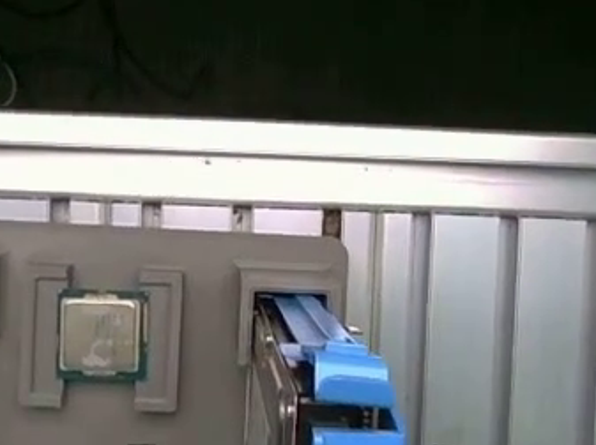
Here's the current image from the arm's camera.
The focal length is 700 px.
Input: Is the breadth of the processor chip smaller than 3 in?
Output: Yes.
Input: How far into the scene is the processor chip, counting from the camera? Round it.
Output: 11 in.
